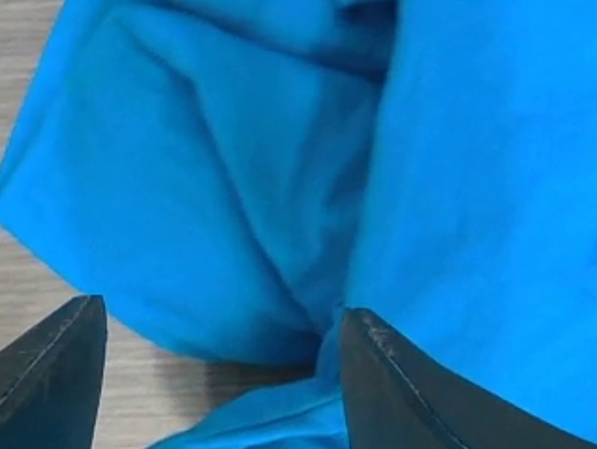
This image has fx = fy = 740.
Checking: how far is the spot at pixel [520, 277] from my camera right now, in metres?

0.186 m

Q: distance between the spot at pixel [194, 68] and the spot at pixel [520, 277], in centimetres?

9.5 cm

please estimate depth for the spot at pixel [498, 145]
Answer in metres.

0.179 m

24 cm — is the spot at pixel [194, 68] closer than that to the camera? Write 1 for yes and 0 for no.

1

